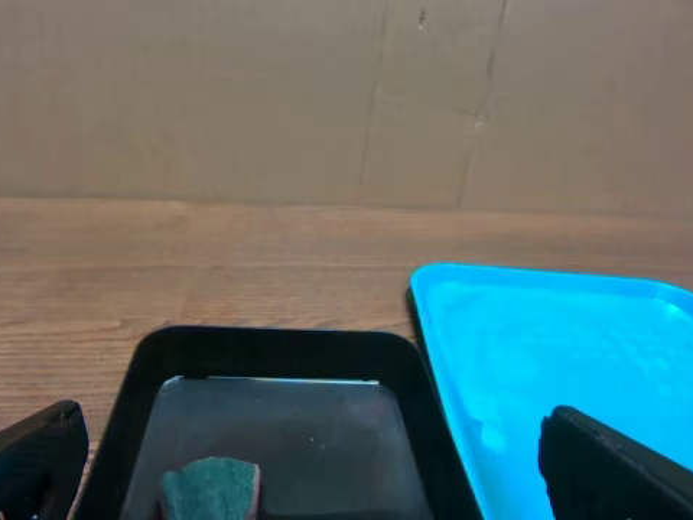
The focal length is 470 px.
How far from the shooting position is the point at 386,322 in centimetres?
41.8

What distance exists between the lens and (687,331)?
1.506 ft

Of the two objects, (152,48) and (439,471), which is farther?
(152,48)

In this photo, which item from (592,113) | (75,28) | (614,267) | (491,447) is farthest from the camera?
(592,113)

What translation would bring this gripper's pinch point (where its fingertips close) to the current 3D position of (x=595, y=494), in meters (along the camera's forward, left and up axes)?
(-0.013, -0.050, -0.006)

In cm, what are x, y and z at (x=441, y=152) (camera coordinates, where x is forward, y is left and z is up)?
(63.4, -12.4, 14.3)

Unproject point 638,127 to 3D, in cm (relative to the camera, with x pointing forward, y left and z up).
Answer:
(67.2, -40.3, 18.3)

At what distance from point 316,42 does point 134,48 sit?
0.205 m

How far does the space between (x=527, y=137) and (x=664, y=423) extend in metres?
0.411

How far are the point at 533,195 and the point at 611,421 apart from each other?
0.414 m

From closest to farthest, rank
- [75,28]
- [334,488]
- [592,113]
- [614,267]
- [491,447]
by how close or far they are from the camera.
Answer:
1. [334,488]
2. [491,447]
3. [75,28]
4. [614,267]
5. [592,113]

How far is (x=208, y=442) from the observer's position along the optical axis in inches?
11.09

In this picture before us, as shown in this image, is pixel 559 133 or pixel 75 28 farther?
pixel 559 133

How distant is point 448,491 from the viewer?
0.856ft

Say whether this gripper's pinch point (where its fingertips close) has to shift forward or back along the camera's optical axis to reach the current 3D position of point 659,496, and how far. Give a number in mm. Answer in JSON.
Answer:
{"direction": "back", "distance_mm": 27}

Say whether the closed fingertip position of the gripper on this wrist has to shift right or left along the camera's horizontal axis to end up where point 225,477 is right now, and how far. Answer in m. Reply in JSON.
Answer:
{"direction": "left", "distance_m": 0.054}

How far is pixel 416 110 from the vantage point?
60.0 centimetres

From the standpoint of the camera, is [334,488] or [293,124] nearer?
[334,488]

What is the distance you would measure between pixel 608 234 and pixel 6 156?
780 millimetres

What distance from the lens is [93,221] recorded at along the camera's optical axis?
51.4 cm

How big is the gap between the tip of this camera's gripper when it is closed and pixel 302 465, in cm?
20.4

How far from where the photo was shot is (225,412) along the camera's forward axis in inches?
11.93

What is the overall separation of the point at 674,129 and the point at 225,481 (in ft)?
2.458

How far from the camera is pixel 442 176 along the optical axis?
65.2 centimetres

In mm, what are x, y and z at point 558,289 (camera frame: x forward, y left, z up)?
(495, -216, -30)

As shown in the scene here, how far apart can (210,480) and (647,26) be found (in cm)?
70.5

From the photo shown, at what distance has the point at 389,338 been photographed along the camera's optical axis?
327 mm
